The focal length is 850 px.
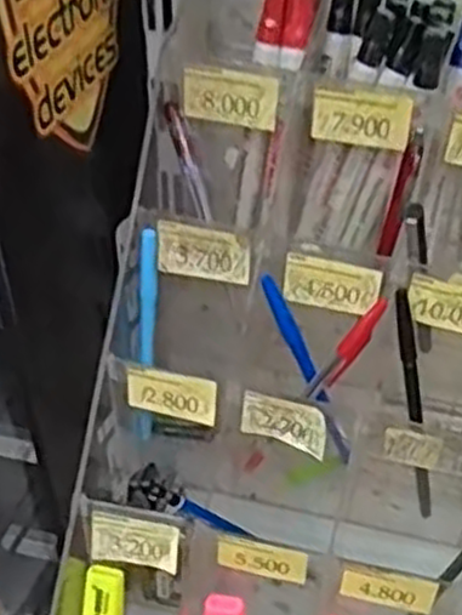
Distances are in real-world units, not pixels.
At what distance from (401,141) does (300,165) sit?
0.214ft

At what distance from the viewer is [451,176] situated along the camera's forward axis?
19.75 inches

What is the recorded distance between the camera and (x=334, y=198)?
513mm

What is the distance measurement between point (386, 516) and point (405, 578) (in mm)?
79

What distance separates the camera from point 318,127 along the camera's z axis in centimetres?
47.5

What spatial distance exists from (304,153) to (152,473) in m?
0.21

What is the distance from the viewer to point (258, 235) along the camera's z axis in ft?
1.53

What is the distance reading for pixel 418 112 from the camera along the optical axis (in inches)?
17.95

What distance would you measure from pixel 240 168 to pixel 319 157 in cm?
4.6

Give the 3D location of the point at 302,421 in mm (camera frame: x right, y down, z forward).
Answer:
(39, 62, 458)

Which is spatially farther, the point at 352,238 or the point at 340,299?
the point at 352,238

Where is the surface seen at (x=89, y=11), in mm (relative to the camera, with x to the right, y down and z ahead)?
(-72, -151, 483)

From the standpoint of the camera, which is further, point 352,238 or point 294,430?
point 352,238

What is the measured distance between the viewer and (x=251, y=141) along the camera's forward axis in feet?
1.67

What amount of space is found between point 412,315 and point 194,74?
173 mm

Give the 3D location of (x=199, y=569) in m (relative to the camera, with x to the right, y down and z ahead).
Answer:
(-0.021, 0.165, 0.521)

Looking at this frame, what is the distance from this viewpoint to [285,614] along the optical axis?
517 millimetres

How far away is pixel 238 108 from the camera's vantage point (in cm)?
48.5

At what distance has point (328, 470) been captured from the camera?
20.25 inches

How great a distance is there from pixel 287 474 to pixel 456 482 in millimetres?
105
